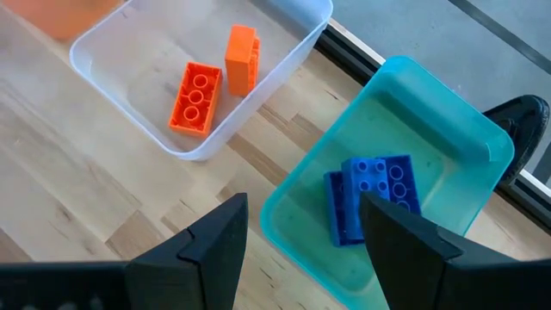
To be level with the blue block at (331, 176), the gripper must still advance 128 mm.
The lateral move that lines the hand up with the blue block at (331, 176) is 34 mm to the right.
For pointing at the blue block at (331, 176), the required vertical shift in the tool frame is down.
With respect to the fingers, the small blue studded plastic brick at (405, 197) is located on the right.
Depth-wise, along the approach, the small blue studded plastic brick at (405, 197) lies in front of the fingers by 122 mm.
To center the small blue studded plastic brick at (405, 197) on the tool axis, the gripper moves 99 mm to the right and 66 mm down.
